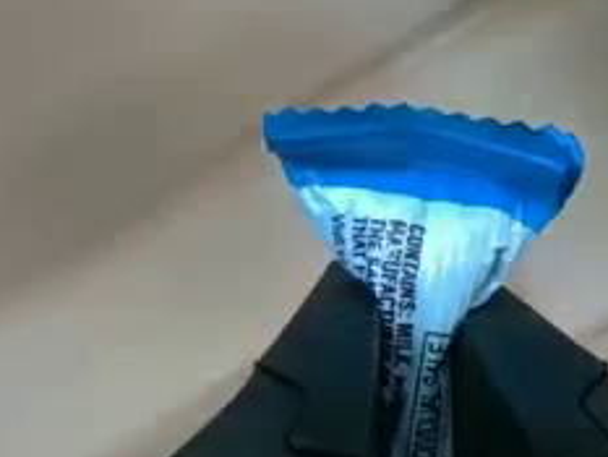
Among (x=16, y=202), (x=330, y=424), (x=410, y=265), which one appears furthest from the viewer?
(x=16, y=202)

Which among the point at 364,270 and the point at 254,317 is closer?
the point at 364,270

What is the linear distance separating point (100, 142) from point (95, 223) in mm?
22

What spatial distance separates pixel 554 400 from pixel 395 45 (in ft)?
0.548

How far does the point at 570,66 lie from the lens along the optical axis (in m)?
0.232

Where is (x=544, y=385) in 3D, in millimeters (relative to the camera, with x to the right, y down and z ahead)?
(21, 13, 73)

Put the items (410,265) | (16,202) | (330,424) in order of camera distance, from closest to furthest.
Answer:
(330,424) → (410,265) → (16,202)

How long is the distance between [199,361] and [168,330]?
1.3 cm

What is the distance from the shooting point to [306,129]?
0.289ft

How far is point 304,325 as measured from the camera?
0.087 m

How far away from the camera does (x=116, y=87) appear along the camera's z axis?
0.718ft

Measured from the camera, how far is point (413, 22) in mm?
224

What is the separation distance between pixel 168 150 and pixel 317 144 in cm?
14.2

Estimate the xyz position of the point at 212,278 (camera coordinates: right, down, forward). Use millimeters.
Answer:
(-25, 13, 234)

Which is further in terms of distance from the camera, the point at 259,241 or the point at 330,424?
the point at 259,241

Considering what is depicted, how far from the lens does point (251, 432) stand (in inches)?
2.59

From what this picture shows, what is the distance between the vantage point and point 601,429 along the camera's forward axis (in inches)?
2.58

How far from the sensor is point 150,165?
0.737ft

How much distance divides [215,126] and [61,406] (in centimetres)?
8.7

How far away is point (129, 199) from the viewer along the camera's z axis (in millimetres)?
226

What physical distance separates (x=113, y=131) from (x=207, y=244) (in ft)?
0.128

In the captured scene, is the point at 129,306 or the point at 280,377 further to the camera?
the point at 129,306

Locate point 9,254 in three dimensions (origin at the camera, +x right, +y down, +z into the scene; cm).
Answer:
(-7.7, 0.7, 22.6)
